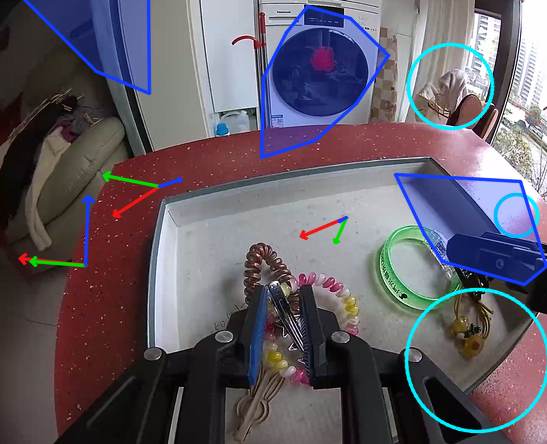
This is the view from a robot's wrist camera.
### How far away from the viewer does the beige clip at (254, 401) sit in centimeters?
10.9 centimetres from the camera.

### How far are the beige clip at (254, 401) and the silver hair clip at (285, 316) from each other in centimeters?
The distance is about 5.9 centimetres.

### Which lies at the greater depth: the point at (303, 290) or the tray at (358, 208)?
The tray at (358, 208) sits farther back.

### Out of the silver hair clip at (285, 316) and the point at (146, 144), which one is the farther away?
The point at (146, 144).

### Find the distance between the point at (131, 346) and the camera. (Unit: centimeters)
Approximately 13.9 centimetres.

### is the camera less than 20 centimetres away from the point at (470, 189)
no

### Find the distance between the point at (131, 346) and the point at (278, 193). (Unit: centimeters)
I get 18.4 centimetres.

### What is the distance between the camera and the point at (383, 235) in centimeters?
Estimated at 19.1 centimetres.

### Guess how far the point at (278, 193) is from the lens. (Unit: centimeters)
Approximately 21.4 centimetres.

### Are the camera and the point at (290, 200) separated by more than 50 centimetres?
no

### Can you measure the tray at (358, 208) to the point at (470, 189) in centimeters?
Looks like 19.4 centimetres.

